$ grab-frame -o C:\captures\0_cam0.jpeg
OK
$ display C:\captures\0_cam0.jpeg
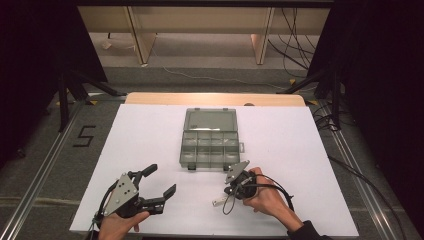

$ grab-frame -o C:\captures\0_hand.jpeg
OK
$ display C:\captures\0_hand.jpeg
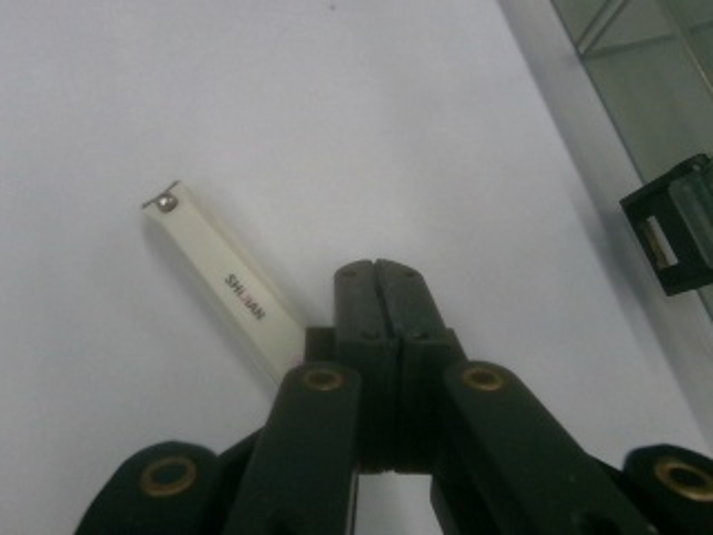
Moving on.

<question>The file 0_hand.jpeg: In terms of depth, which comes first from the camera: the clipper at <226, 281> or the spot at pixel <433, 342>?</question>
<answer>spot at pixel <433, 342></answer>
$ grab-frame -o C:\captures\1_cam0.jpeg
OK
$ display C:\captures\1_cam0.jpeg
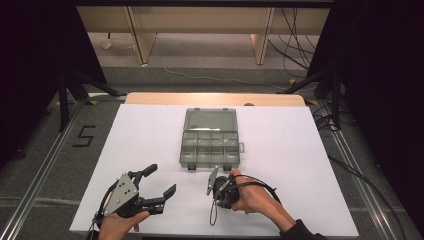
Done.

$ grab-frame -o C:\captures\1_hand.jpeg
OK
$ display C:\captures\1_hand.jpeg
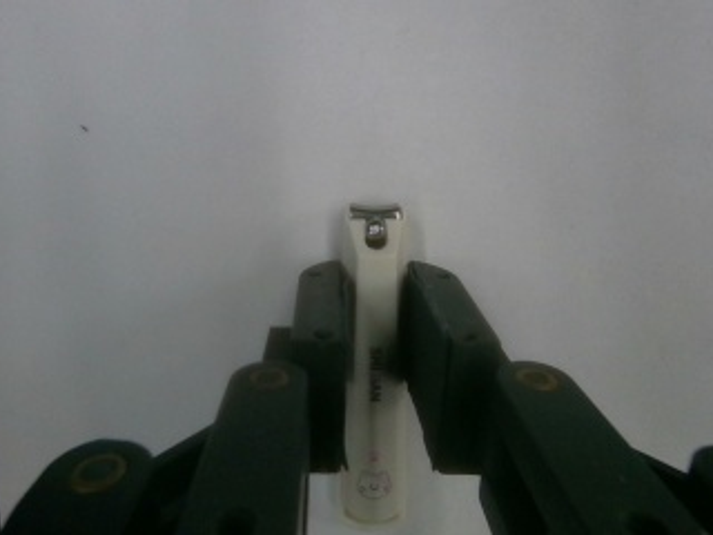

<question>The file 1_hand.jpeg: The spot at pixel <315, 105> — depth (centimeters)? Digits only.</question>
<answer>10.7</answer>
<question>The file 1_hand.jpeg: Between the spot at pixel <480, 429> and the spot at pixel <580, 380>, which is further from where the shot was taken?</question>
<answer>spot at pixel <580, 380></answer>
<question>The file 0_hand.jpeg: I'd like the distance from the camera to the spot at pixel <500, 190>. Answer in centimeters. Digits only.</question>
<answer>13.0</answer>
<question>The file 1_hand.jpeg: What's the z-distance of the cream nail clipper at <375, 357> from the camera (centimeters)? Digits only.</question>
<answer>8.7</answer>
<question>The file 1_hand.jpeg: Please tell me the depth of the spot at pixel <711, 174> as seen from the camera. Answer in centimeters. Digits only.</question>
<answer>11.3</answer>
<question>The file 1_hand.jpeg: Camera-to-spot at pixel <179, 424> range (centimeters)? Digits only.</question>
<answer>10.9</answer>
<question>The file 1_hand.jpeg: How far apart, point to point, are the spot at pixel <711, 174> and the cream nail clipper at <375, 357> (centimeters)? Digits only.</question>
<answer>8.8</answer>
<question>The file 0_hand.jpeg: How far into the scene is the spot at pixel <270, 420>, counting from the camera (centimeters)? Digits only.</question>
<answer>6.0</answer>
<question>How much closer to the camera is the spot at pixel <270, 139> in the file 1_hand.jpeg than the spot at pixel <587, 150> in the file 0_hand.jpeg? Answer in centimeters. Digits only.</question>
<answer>2.9</answer>
